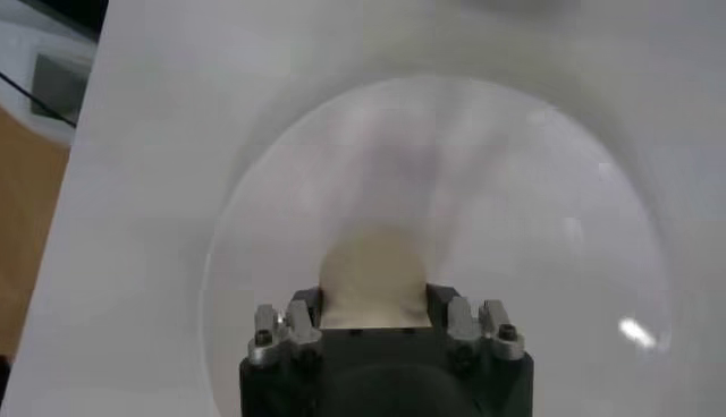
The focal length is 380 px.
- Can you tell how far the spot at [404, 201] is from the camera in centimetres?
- Roughly 27 centimetres
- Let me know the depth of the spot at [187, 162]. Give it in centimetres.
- Roughly 27 centimetres
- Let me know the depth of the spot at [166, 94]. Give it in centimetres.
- Roughly 27 centimetres
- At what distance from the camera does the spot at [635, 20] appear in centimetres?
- Roughly 29 centimetres
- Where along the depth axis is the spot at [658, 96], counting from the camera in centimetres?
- Roughly 29 centimetres
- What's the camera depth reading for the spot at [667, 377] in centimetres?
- Roughly 28 centimetres
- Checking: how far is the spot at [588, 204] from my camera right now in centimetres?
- Roughly 27 centimetres
